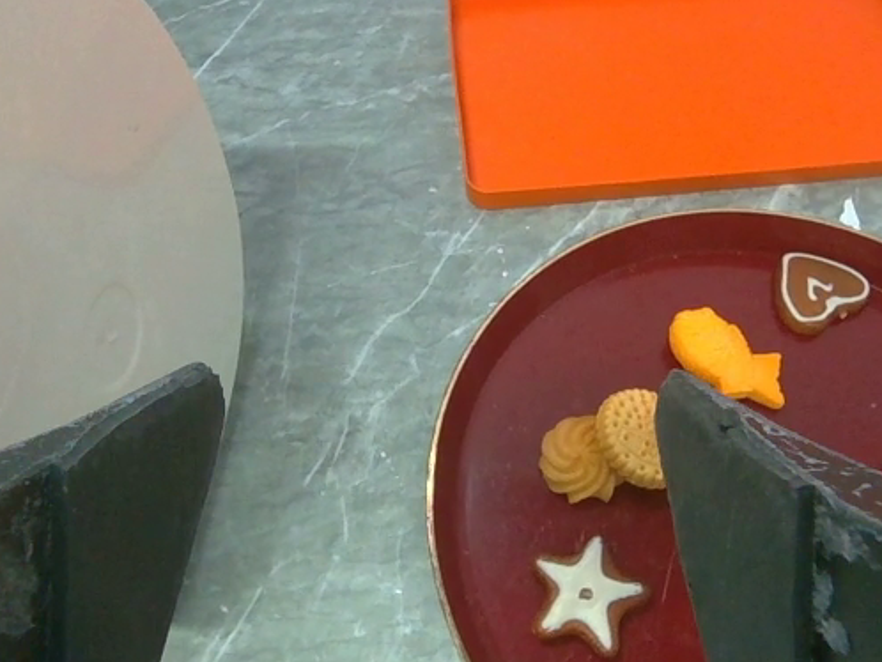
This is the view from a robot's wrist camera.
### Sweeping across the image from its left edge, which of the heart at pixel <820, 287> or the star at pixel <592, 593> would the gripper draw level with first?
the star

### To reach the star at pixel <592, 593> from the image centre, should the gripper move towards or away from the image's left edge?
away from

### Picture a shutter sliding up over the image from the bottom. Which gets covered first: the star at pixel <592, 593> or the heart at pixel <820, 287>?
the star

